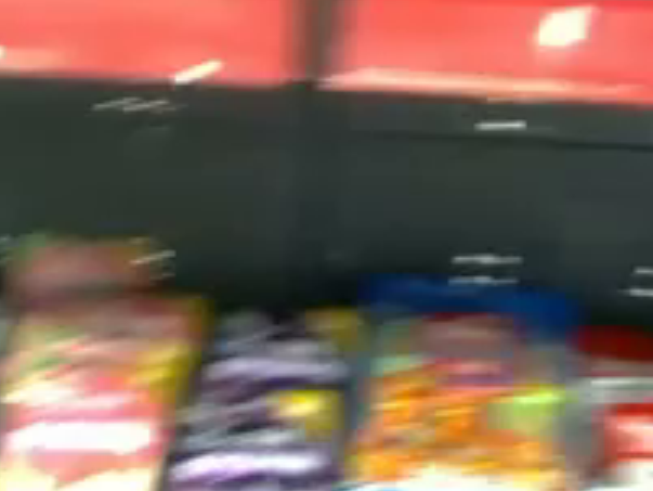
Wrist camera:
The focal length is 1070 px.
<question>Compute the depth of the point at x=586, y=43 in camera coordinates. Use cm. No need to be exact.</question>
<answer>Estimated at 44 centimetres.</answer>
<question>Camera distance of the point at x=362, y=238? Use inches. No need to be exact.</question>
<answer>The camera is 34 inches from the point at x=362, y=238.</answer>
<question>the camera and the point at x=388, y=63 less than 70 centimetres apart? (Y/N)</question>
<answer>Y.</answer>
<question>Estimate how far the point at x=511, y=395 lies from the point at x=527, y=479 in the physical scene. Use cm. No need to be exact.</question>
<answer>About 8 centimetres.</answer>
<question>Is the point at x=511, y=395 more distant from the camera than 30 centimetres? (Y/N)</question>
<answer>Y.</answer>
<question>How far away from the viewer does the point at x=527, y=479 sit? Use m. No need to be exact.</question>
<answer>Roughly 0.73 metres from the viewpoint.</answer>
